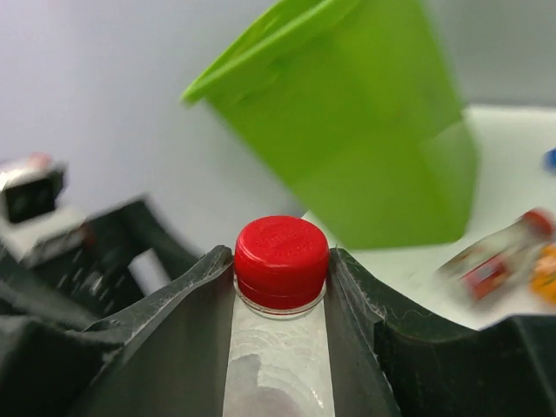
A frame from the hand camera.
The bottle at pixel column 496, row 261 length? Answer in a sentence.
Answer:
I'd put the bottle at pixel column 496, row 261 at 145 mm.
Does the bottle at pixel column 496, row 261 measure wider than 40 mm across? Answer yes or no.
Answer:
Yes
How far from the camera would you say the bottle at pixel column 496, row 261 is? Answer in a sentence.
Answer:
I'd estimate 434 mm.
